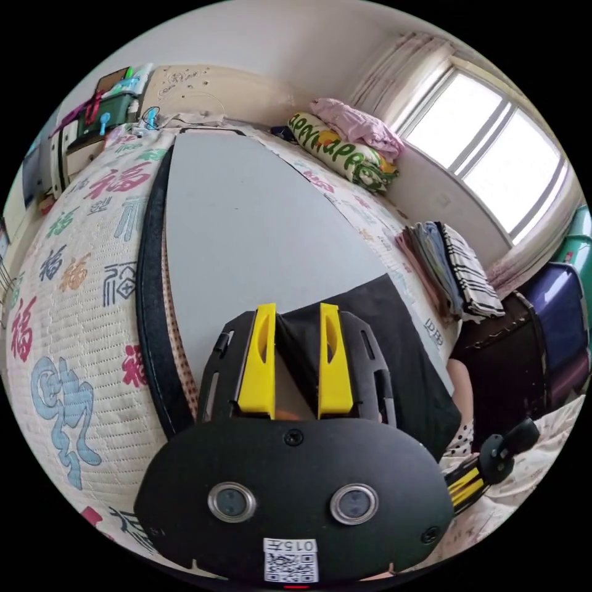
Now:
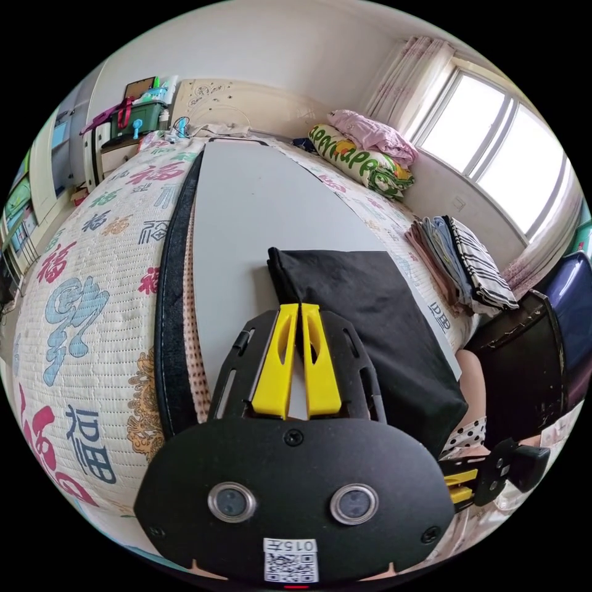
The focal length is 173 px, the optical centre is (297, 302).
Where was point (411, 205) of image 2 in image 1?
[394, 199]
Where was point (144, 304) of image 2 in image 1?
[136, 401]
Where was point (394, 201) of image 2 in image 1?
[378, 195]
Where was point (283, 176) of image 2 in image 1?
[268, 176]
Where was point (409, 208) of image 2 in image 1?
[392, 202]
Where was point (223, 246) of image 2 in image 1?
[213, 305]
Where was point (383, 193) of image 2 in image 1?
[367, 187]
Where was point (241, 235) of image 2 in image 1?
[232, 281]
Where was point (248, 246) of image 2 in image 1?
[245, 300]
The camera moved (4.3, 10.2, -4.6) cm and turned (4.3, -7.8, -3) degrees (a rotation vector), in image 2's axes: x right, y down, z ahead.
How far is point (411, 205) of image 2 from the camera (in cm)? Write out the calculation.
Same point in image 1: (394, 199)
Lens distortion: too large to triangulate
Estimated depth ≈ 124.7 cm
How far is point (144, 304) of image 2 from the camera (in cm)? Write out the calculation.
Same point in image 1: (136, 401)
Lens distortion: too large to triangulate
Estimated depth ≈ 17.5 cm
